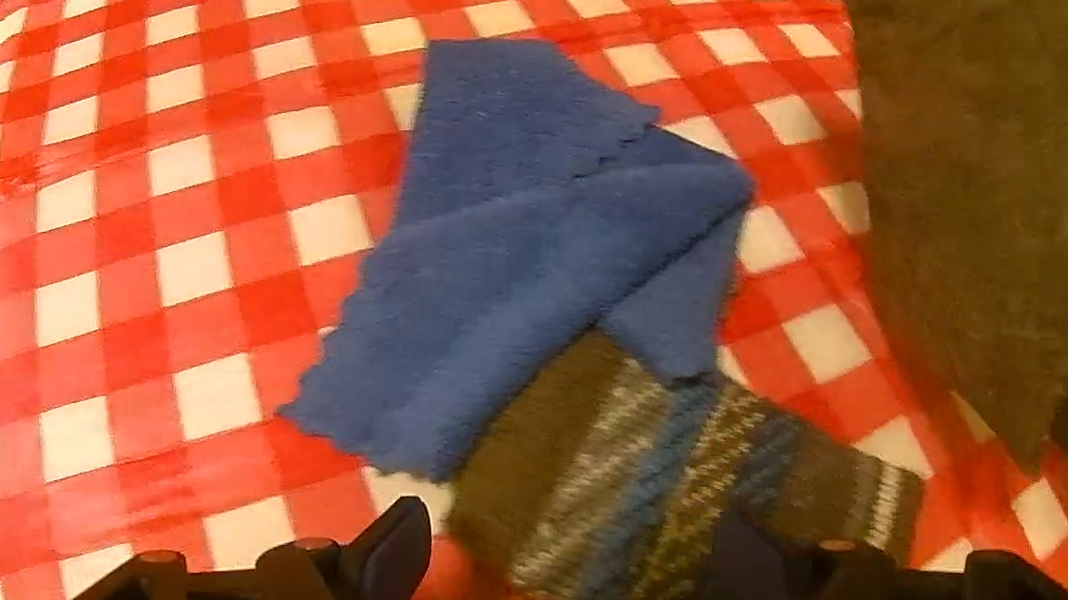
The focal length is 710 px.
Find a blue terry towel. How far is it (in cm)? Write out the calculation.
Pixel: (547, 213)
Opposite edges: (392, 227), (715, 357)
Apparent size = sqrt((715 - 392)^2 + (357 - 227)^2) = 348 px
True size ≈ 11.6 cm
Depth = focal length * true size / apparent size = 710 * 11.6 / 348 = 23.7 cm
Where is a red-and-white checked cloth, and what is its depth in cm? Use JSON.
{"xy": [161, 165], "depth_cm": 25.3}
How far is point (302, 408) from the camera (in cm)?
21.4
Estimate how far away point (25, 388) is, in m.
0.197
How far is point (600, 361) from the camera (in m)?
0.219
